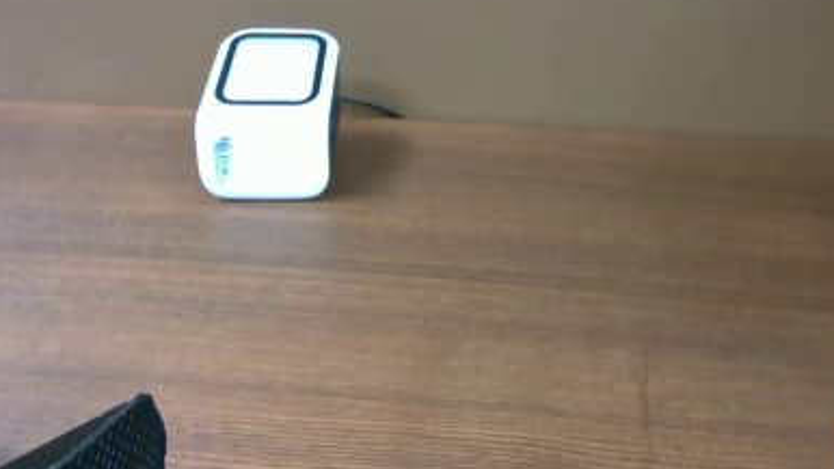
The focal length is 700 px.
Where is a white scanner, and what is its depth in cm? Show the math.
Pixel: (266, 109)
Endpoints: (197, 113), (338, 113)
Span in pixels = 338 - 197 = 141 px
Physical span ≈ 9.4 cm
Distance = focal length × physical span / span in pixels = 700 × 9.4 / 141 = 46.7 cm
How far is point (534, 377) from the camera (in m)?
0.351
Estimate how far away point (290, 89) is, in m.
0.496
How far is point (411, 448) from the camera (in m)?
0.309
